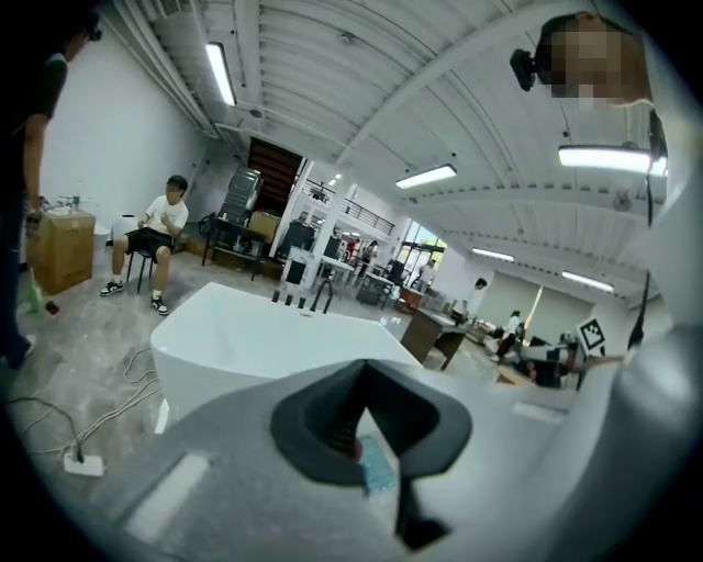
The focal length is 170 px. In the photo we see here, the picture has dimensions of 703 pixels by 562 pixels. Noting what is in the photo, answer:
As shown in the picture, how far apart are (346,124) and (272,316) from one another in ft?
10.53

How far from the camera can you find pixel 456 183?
9.100 ft

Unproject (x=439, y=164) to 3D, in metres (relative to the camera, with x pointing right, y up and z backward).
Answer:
(1.456, 2.053, -2.452)

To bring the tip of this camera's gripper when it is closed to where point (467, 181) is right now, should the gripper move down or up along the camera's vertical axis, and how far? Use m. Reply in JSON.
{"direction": "up", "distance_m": 1.881}

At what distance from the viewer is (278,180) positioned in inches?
165.61

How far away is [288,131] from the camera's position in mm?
2825

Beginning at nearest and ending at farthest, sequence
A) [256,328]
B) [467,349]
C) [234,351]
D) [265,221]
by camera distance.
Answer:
[234,351] < [256,328] < [265,221] < [467,349]

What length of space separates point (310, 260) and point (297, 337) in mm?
2656

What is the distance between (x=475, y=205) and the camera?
3.16 m

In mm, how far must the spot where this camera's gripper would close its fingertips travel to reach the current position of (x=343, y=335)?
1272

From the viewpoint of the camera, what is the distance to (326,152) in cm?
335.8

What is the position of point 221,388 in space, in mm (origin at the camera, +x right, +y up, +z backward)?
(-625, -502, -544)

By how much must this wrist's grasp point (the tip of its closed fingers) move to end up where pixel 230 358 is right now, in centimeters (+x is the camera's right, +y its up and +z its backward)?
(-59.3, -31.3, -49.2)

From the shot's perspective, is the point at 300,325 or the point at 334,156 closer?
the point at 300,325

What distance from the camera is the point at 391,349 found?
1.36 metres

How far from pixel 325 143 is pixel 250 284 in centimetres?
342.8

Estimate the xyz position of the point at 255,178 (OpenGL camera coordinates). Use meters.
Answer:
(-2.425, 2.359, -3.185)

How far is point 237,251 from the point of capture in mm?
3082

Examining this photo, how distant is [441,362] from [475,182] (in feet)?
11.04

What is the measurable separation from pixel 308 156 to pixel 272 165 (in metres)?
1.29

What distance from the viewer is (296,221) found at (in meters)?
3.93

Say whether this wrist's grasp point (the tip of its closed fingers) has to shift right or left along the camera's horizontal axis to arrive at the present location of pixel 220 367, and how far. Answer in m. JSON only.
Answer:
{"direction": "left", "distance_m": 0.590}

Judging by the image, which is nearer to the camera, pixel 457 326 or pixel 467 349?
pixel 457 326

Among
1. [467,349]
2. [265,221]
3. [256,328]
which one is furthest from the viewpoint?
[467,349]

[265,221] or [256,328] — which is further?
[265,221]

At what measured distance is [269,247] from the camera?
392.9 cm

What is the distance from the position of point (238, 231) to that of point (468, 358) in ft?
20.15
